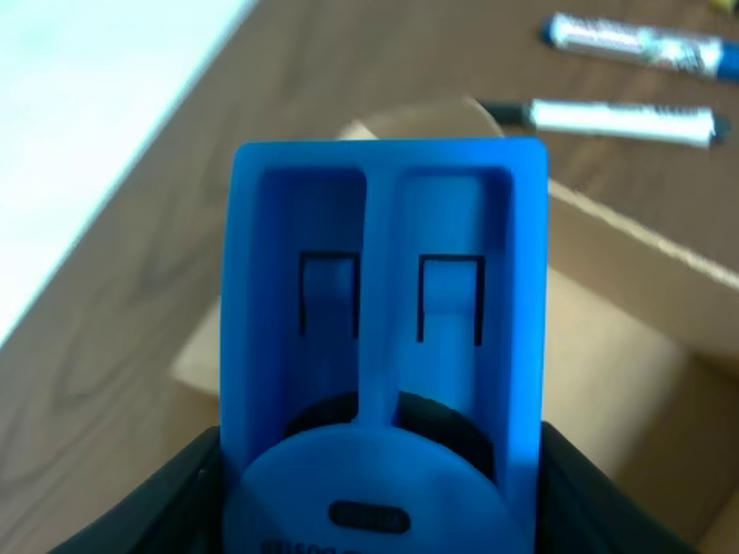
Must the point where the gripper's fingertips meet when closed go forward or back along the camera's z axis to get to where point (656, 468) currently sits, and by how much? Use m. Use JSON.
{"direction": "forward", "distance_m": 0.139}

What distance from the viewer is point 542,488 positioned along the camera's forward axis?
76 millimetres

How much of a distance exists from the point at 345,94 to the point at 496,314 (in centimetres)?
32.6

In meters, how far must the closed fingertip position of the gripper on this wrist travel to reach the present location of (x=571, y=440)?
0.192

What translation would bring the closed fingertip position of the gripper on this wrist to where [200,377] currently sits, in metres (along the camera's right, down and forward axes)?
(-0.112, 0.034, 0.240)

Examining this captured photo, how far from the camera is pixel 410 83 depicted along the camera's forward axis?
35.6 centimetres

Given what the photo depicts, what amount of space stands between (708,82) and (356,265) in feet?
0.970

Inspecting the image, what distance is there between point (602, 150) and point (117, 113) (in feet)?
1.284

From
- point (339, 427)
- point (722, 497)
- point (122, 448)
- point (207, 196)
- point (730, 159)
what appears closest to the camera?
point (339, 427)

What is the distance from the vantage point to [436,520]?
0.074 metres

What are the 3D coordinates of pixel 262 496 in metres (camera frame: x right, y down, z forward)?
(-0.017, 0.034, 0.078)

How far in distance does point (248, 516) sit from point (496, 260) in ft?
0.189

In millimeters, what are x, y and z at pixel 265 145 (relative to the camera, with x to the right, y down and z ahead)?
(-17, -22, 84)

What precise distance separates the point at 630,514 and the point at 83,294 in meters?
0.440

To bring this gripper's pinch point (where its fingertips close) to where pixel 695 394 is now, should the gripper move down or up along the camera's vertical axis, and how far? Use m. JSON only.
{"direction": "down", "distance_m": 0.023}

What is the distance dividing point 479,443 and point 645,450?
20.0cm

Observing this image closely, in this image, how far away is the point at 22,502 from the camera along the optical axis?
1.204 ft

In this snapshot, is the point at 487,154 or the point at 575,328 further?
the point at 575,328

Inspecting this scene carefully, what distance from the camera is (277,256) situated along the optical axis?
88mm

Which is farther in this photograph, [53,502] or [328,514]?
[53,502]

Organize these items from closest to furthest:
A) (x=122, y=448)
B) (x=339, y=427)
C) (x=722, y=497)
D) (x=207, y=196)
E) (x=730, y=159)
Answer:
(x=339, y=427) → (x=722, y=497) → (x=730, y=159) → (x=122, y=448) → (x=207, y=196)

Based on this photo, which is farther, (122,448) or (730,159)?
(122,448)

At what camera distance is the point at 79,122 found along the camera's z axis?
0.427 metres

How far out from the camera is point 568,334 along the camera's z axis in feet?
0.873

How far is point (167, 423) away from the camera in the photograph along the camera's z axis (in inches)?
13.47

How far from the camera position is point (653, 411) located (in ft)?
0.794

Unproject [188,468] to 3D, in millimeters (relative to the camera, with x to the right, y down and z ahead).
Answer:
(-27, 29, 75)
